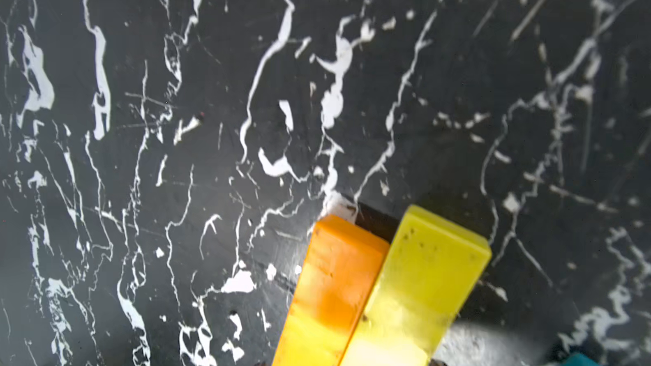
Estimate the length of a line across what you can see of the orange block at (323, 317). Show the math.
Physical span ≈ 2.7 cm
Endpoints: (291, 304), (354, 330)
Apparent span = √((354 − 291)² + (330 − 304)²) = 68 px
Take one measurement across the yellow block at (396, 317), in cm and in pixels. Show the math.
Physical span ≈ 2.8 cm
Endpoints: (368, 301), (439, 341)
Apparent span = √((439 − 368)² + (341 − 301)²) = 81 px
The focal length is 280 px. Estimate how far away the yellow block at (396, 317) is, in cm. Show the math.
Depth = focal length × physical span ÷ apparent span = 280 × 2.8 ÷ 81 = 9.7 cm
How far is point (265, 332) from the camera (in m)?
0.144
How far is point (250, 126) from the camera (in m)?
0.118
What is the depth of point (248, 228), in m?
0.132
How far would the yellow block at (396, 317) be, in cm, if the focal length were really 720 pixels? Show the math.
Depth = focal length × physical span ÷ apparent span = 720 × 2.8 ÷ 81 = 24.9 cm
